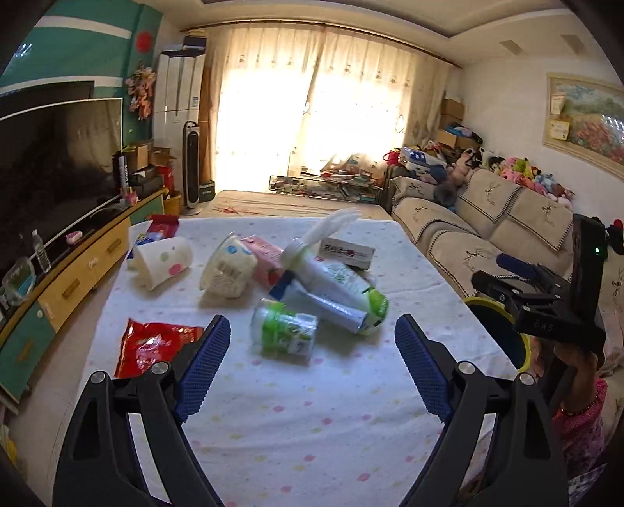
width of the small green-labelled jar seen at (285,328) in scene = 0.070 metres
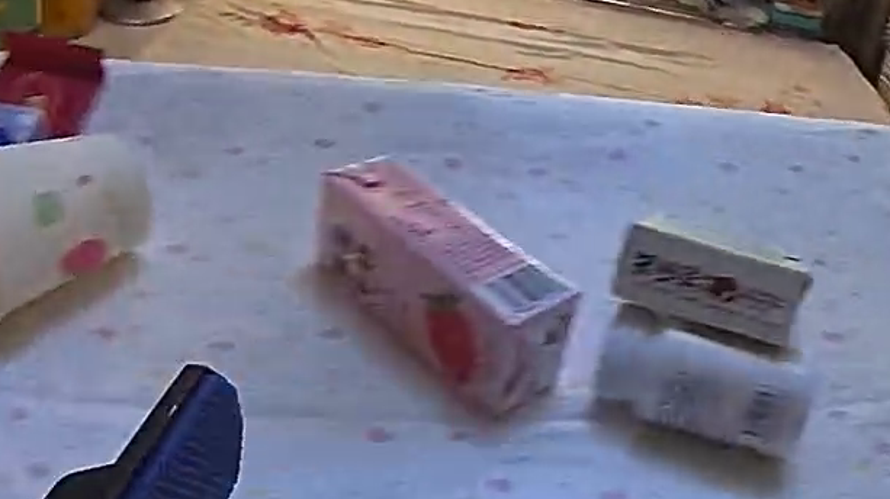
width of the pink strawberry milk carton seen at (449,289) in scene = 0.060 metres
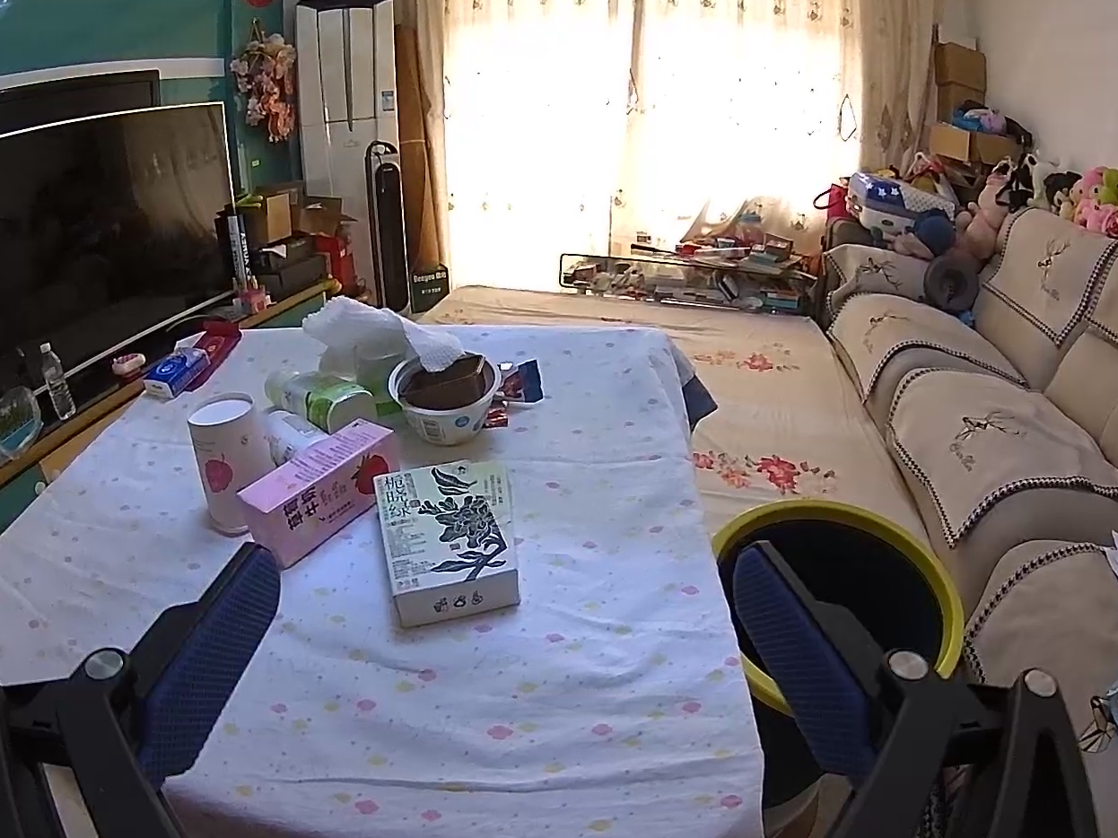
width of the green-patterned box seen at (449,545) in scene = 0.077 metres
